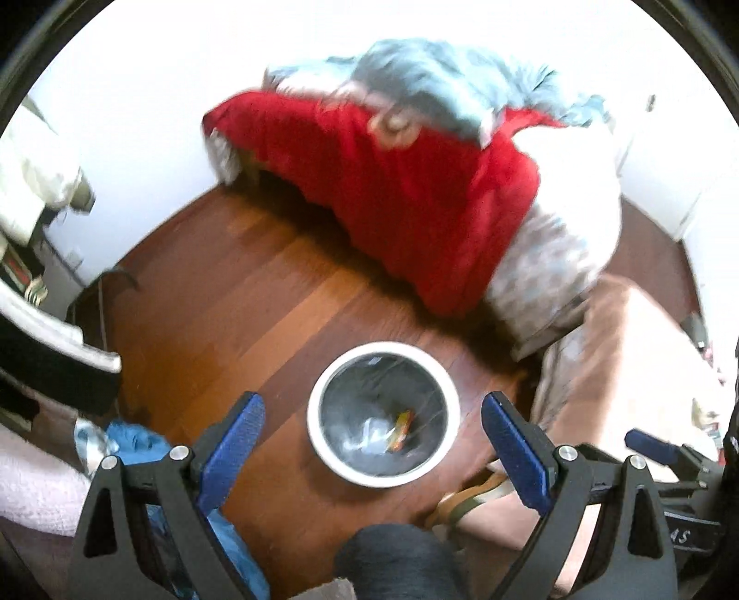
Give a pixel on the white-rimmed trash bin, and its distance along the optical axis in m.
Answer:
(323, 450), 0.384 m

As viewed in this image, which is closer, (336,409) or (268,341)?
(336,409)

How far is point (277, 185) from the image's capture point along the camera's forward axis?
1.20m

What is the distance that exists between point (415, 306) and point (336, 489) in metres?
0.55

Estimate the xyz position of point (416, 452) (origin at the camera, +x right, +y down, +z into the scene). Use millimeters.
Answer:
(86, 269, 497)

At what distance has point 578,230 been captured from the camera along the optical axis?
41.0cm

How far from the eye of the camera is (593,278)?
427 millimetres

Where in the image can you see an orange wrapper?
[402, 424]

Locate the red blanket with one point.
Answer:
[407,184]

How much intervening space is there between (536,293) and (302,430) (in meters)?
0.62

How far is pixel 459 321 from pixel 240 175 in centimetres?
120.8

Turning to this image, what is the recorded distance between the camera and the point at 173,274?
0.90 meters

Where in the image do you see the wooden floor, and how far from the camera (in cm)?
[259,295], 85.5 cm

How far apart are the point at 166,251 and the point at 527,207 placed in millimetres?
1286

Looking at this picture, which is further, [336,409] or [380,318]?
[380,318]

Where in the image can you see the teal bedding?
(433, 83)

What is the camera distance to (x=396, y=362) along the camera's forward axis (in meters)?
0.50

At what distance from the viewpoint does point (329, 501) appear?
54.5cm

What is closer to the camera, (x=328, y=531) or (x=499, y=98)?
(x=499, y=98)

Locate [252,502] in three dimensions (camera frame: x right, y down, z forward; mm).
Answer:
(-287, 456, 525)

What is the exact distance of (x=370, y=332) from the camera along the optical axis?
2.606ft

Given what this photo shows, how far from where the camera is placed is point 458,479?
1.892 feet
